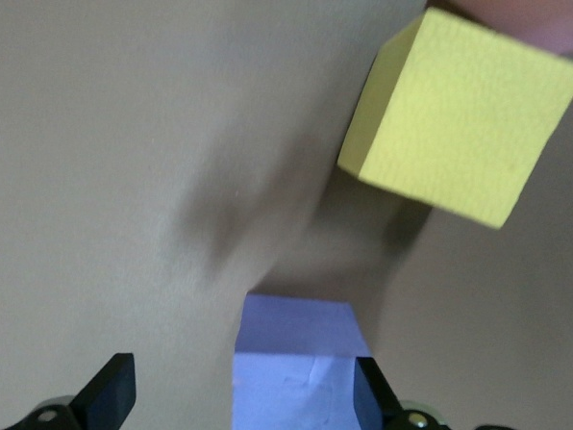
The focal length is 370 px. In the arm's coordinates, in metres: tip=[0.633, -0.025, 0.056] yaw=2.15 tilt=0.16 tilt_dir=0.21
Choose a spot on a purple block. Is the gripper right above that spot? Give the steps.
Purple block: at (294, 384)
Spot straight below the gripper: (245, 371)
Error right in the image ≈ 0.022 m
Error up in the image ≈ -0.008 m
Image right, in the arm's axes = (cos(yaw), sin(yaw)) = (cos(2.15), sin(2.15)) = (-0.547, 0.837)
Image up, in the arm's axes = (-sin(yaw), cos(yaw)) = (-0.837, -0.547)
Move = error right · image right + error up · image up = 0.022 · (-0.547, 0.837) + (-0.008) · (-0.837, -0.547) = (-0.005, 0.023) m
Target = tip + move = (0.633, -0.025) + (-0.005, 0.023) = (0.628, -0.002) m
Distance to move = √((-0.005)² + 0.023²) = 0.024 m
Lined up (within 0.02 m)? 0.024 ≥ 0.02, so no
